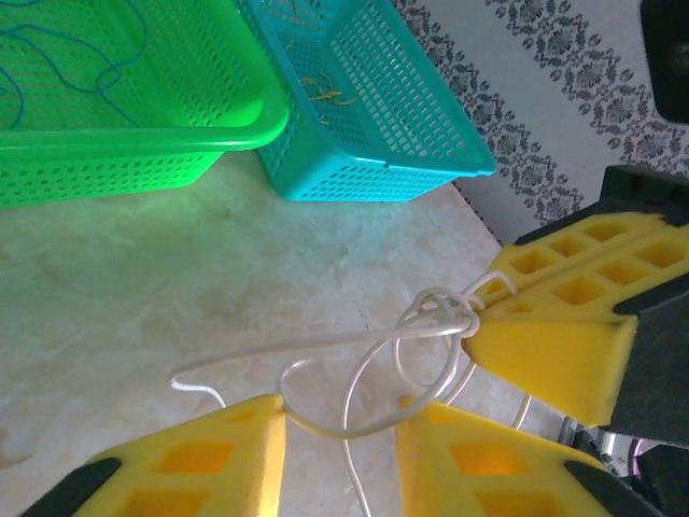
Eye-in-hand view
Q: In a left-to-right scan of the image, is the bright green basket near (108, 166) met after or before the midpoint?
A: Before.
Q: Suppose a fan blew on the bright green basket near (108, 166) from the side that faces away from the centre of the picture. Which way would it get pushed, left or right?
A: Right.
